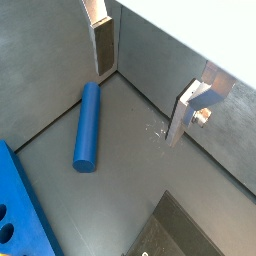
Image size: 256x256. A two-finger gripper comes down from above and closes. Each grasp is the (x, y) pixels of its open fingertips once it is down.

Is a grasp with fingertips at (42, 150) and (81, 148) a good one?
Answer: No

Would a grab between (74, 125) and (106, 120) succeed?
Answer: Yes

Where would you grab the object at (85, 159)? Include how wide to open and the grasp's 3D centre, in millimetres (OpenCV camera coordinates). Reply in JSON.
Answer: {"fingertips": [[76, 127], [103, 127]], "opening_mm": 60, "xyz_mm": [-75, -3, 336]}

